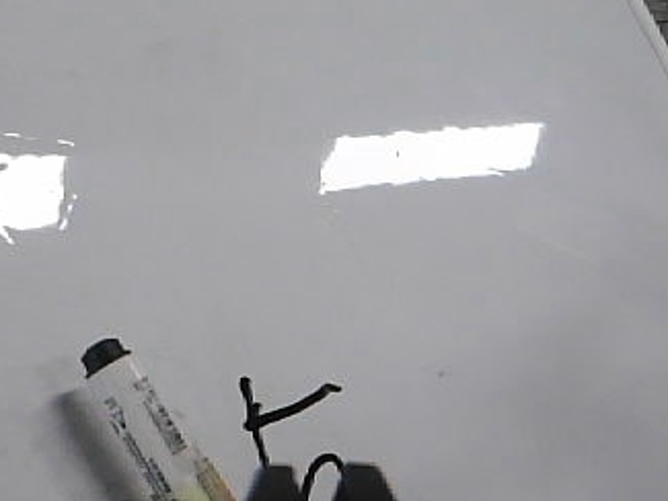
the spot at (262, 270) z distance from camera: 0.391 metres.
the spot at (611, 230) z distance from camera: 0.551 metres.
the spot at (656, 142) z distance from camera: 0.617 metres.
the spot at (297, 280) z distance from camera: 0.400 metres.
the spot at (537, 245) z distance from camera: 0.507 metres.
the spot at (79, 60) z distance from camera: 0.376 metres.
